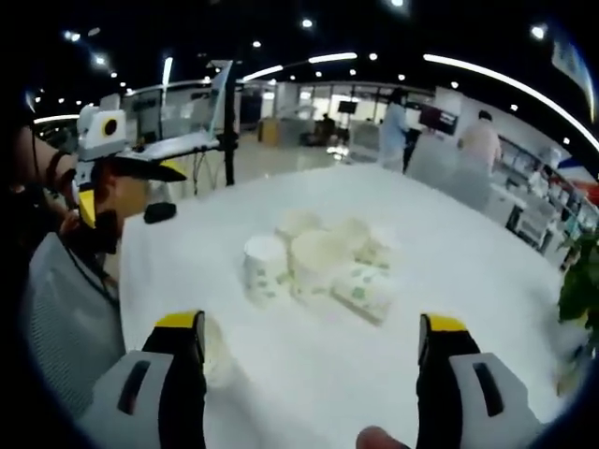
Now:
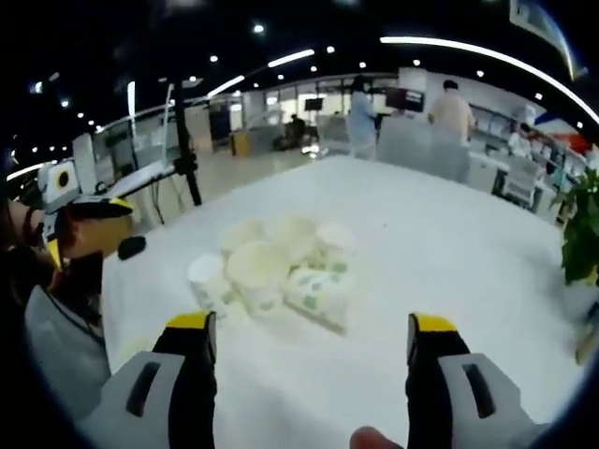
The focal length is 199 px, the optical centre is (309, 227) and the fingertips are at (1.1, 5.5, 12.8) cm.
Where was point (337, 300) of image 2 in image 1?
[383, 295]
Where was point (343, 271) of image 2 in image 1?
[388, 270]
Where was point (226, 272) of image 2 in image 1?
[289, 254]
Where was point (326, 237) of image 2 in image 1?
[379, 238]
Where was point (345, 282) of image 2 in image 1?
[393, 280]
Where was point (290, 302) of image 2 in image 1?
[335, 291]
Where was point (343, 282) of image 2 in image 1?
[391, 278]
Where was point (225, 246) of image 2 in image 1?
[283, 229]
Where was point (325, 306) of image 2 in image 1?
[372, 298]
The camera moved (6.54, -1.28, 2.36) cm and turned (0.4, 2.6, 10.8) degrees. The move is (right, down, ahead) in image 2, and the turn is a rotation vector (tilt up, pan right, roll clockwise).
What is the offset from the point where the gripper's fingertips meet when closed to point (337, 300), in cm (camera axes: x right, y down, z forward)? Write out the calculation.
Match in image 1: (383, 295)
Lens distortion: too large to triangulate
Depth by eye ~ 19.9 cm
Right of the camera ~ 2.9 cm
Down from the camera ~ 7.8 cm
Offset = (right, down, depth) - fingertips = (2.9, 7.8, 19.9) - (1.1, 5.5, 12.8) = (1.8, 2.3, 7.1) cm
Would closing now pinch that exact spot? no
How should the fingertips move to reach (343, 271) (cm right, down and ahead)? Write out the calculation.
Match in image 1: (388, 270)
Lens distortion: too large to triangulate
Depth by eye ~ 26.0 cm
Right of the camera ~ 4.5 cm
Down from the camera ~ 6.0 cm
Offset = (right, down, depth) - fingertips = (4.5, 6.0, 26.0) - (1.1, 5.5, 12.8) = (3.4, 0.5, 13.2) cm
Would closing now pinch that exact spot? no
